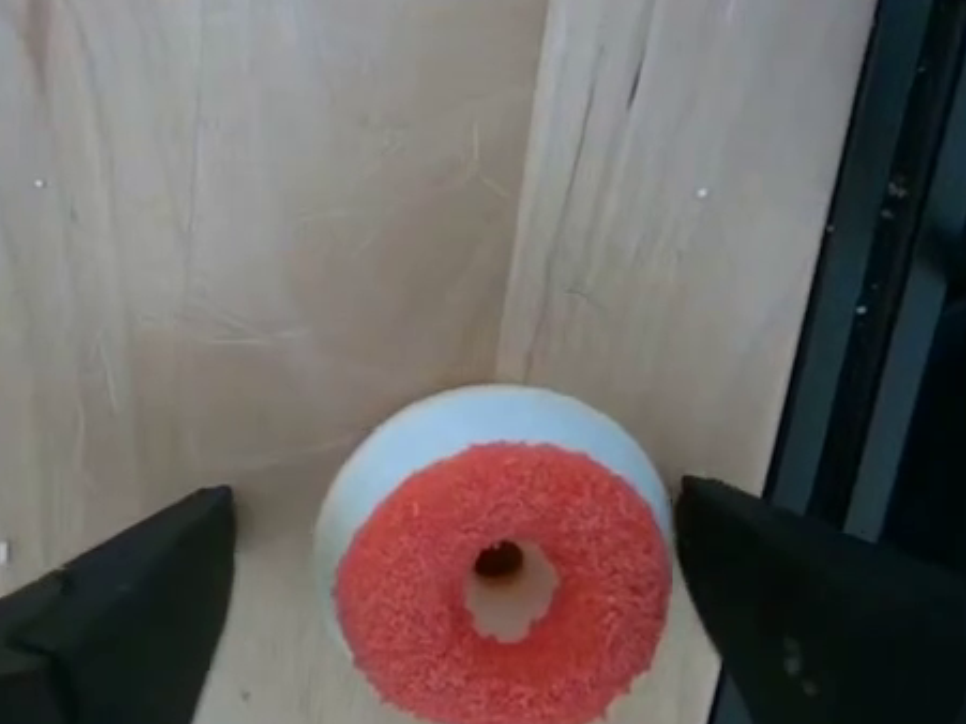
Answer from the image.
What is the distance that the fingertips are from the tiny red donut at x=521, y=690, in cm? 3.0 centimetres.
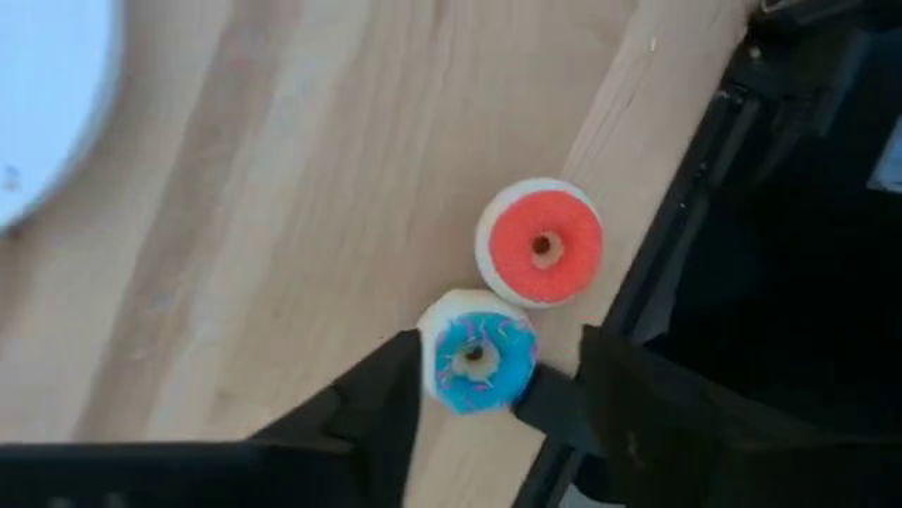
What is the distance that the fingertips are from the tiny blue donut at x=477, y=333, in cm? 6.3 centimetres.
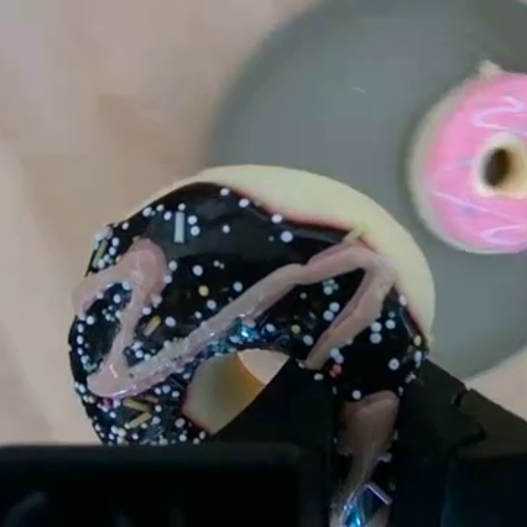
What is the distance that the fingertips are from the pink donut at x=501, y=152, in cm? 15.6 centimetres.
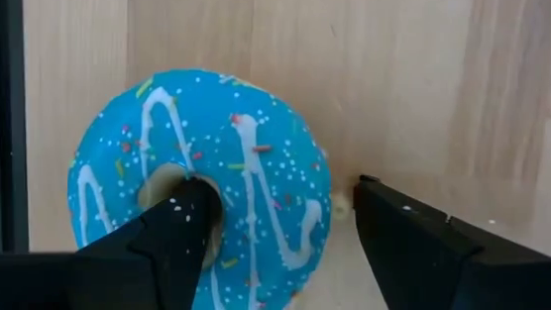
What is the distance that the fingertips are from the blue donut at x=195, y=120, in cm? 4.0 centimetres.
